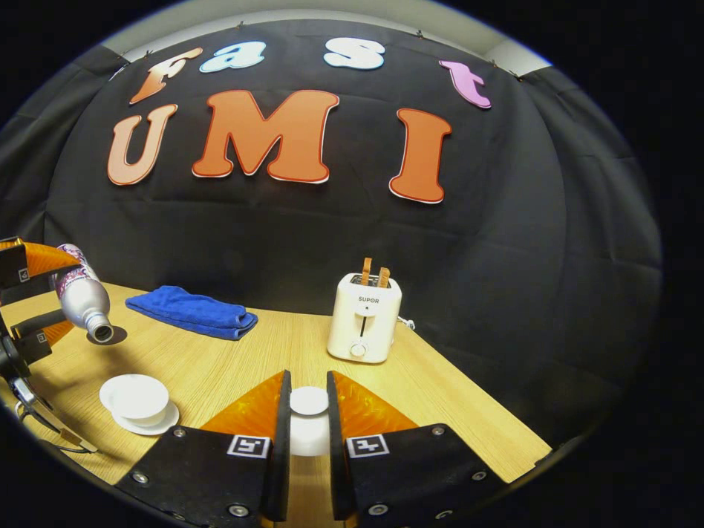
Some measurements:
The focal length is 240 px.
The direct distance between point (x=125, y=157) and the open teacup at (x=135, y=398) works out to 0.81 m.
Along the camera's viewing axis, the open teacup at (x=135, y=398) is 0.12 m out.
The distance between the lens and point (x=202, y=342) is 0.40 m.
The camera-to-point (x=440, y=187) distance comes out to 0.57 m.
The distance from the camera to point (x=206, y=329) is 0.44 m.
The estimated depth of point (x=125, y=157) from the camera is 0.42 m.
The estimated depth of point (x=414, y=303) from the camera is 0.66 m.
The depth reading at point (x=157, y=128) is 0.43 m.
